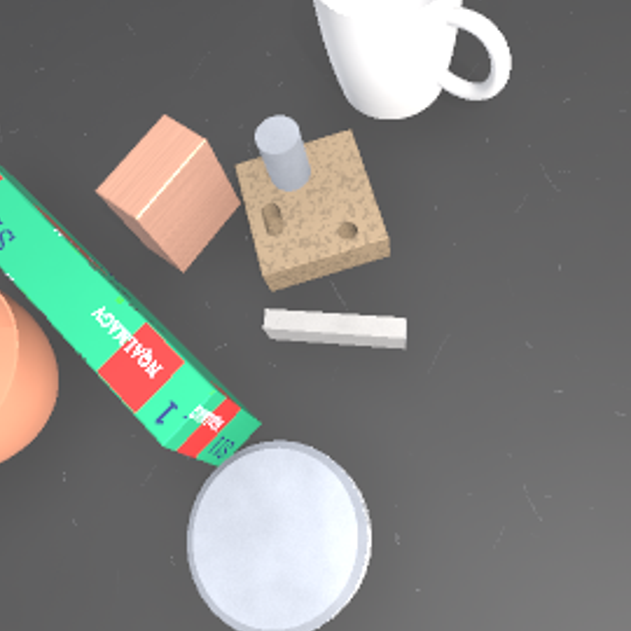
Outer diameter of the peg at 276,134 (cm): 2.4
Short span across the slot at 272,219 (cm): 1.1
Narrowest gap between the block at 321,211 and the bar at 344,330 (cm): 1.8
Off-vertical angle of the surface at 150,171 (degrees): 90
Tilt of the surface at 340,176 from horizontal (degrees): 0
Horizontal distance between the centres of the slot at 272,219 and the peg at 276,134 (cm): 3.1
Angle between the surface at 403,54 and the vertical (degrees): 3
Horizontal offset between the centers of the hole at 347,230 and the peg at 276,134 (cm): 5.1
